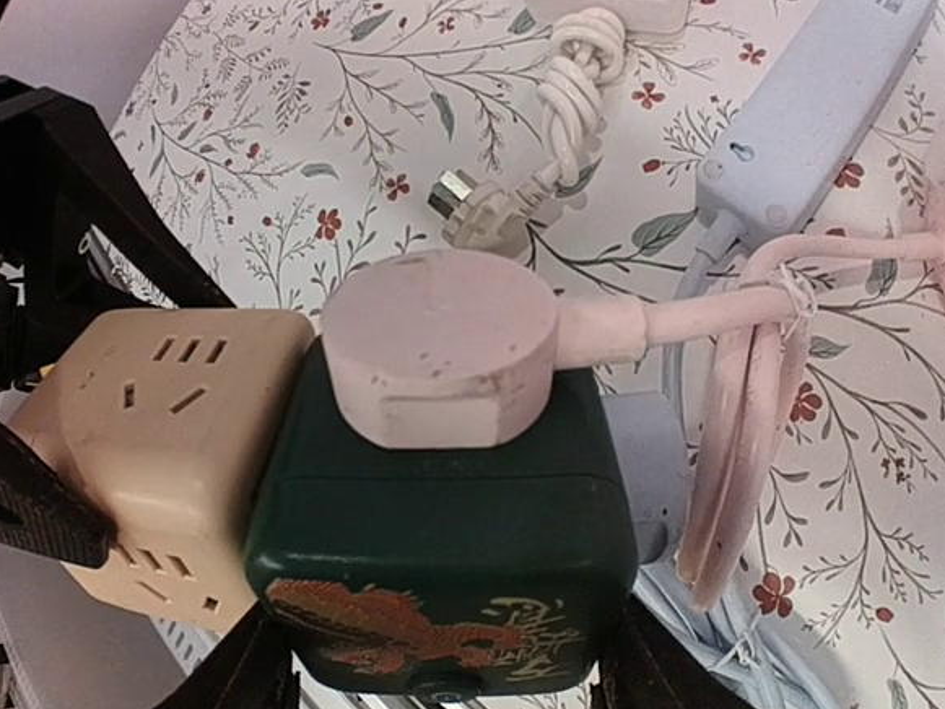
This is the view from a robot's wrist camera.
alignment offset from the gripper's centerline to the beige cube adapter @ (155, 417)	left 0.050m / up 0.037m
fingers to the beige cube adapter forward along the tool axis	0.011m
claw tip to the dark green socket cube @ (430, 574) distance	0.034m
